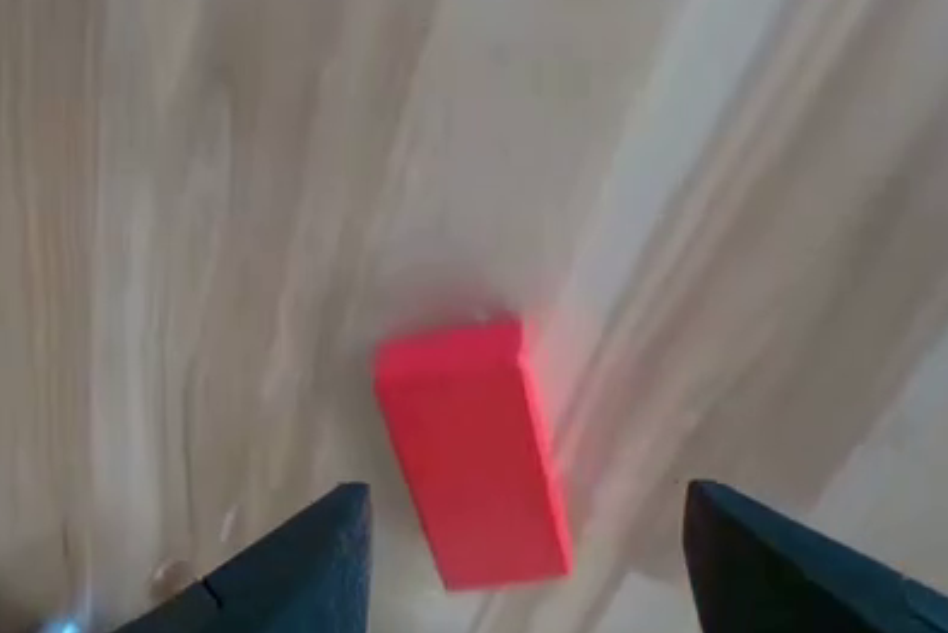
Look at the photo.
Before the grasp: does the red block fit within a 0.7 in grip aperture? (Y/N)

N.

